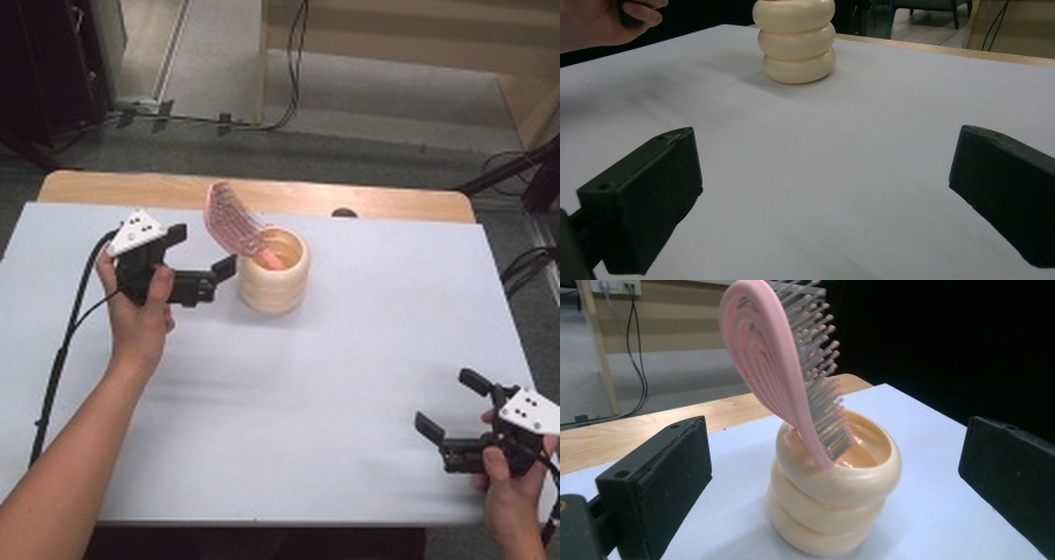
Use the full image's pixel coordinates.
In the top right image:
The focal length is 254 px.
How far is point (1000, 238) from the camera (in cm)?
14.3
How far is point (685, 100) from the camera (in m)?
0.33
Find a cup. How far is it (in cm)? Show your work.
Location: (796, 40)
Edge pixels: (758, 42), (832, 42)
Size in the image = 832 - 758 = 74 px
Real size ≈ 9.3 cm
Depth = focal length × real size / size in the image = 254 × 9.3 / 74 = 31.9 cm
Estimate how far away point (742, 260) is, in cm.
14.6
